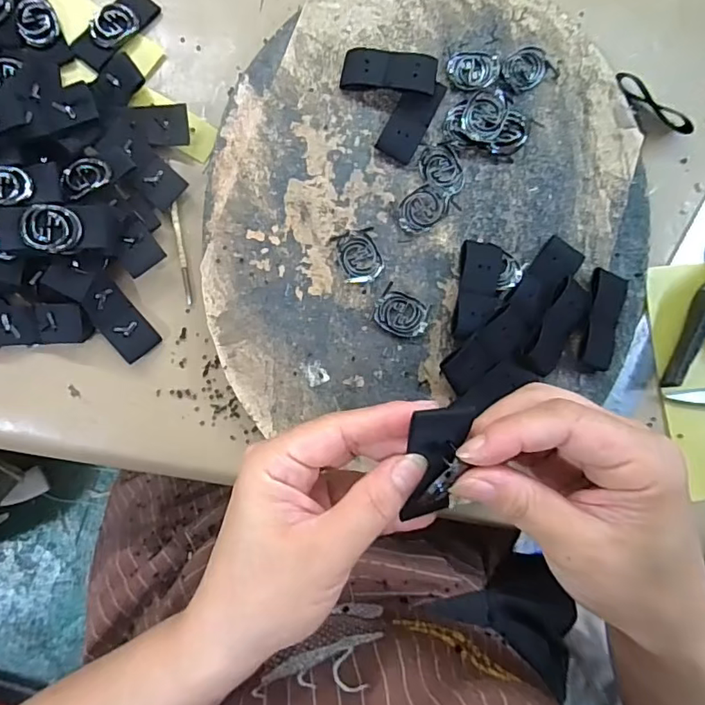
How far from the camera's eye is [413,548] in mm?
382

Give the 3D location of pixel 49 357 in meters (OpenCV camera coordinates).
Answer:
(-0.190, 0.003, 0.302)

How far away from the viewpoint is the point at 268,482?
21.3 centimetres

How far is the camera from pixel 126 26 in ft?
1.058

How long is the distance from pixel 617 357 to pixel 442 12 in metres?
0.261

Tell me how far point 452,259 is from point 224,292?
148mm

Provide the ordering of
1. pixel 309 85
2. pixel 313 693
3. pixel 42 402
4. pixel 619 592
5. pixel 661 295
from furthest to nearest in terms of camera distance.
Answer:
pixel 661 295 → pixel 309 85 → pixel 42 402 → pixel 313 693 → pixel 619 592

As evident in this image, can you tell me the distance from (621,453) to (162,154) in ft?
0.988

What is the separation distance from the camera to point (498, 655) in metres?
0.330

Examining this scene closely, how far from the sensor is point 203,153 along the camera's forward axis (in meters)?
0.329

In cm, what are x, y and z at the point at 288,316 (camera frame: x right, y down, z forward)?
(-4.1, -2.3, 31.9)

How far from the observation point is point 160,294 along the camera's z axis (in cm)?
31.9

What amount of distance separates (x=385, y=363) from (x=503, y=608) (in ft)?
0.719

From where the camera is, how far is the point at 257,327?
12.38 inches

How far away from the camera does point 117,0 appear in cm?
32.1

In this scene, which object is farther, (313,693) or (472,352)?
(472,352)

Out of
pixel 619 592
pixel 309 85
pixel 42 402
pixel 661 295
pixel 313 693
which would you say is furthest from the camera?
pixel 661 295

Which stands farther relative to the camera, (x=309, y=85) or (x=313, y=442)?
(x=309, y=85)

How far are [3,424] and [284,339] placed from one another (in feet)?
0.585

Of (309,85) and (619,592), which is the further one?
(309,85)

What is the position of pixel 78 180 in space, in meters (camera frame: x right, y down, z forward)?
(-0.167, -0.105, 0.292)

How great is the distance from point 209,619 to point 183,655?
0.067 ft

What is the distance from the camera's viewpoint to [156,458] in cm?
31.2
